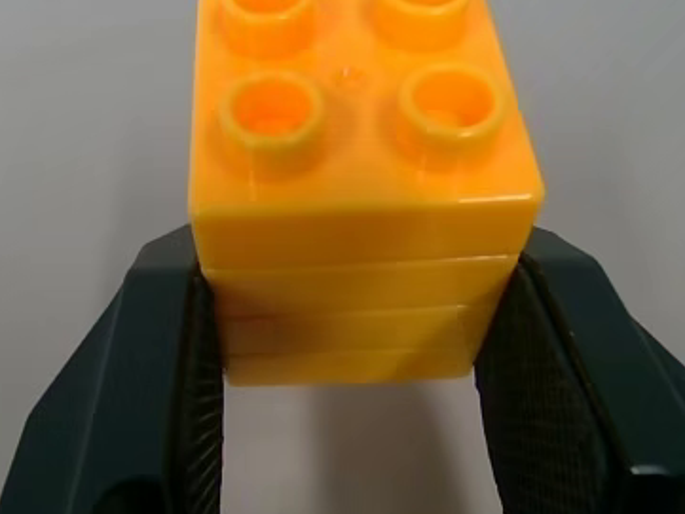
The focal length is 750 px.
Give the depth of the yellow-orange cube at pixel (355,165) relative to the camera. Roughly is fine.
3 inches

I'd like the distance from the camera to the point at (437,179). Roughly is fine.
3 inches

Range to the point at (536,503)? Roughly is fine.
3 inches

